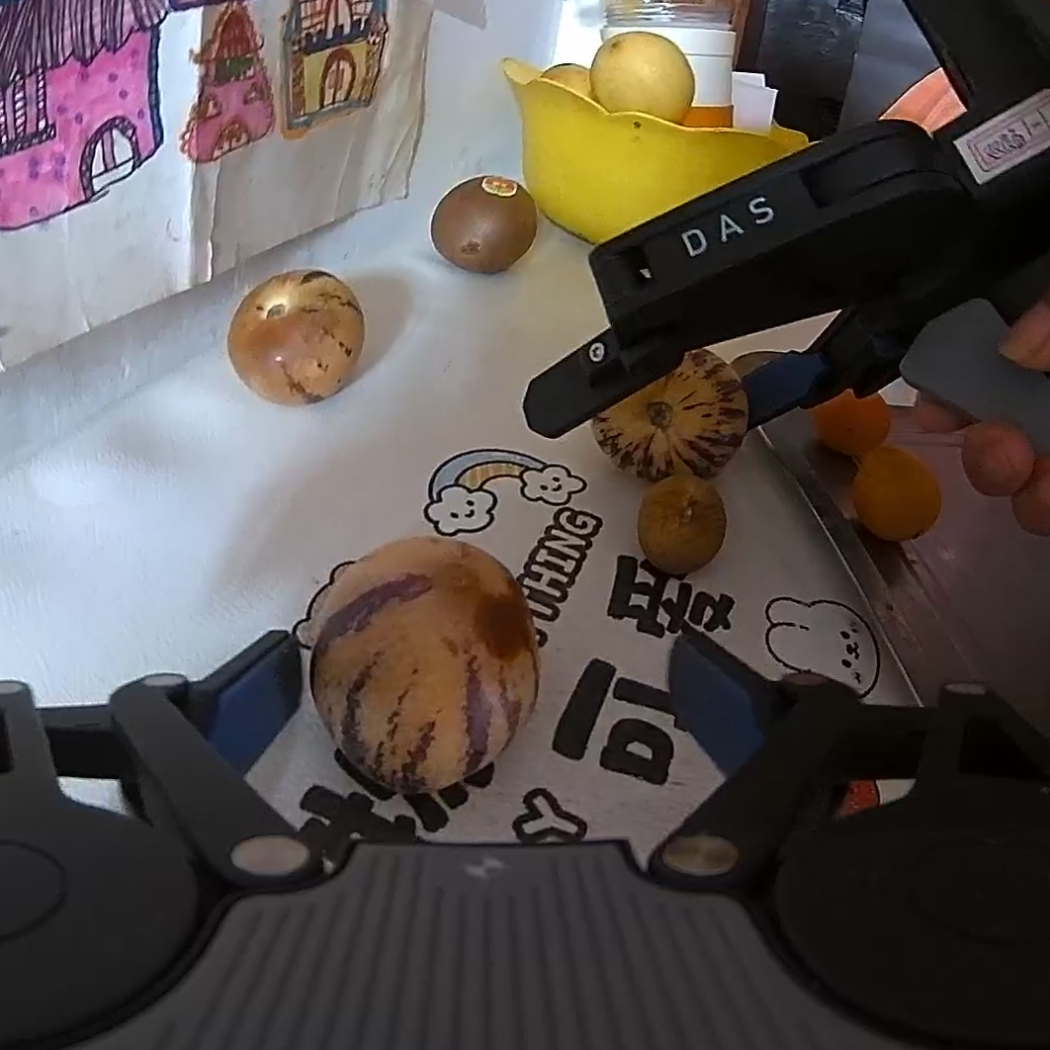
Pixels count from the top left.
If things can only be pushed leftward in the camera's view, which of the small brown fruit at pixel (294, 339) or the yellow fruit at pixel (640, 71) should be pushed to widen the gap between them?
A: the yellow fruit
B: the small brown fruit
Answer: B
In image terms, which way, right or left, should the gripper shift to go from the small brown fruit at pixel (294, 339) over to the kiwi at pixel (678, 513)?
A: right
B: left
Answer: A
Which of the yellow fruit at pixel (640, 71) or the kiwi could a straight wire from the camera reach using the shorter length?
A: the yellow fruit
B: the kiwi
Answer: B
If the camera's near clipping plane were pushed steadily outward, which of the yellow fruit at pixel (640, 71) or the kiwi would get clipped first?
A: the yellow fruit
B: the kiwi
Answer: B
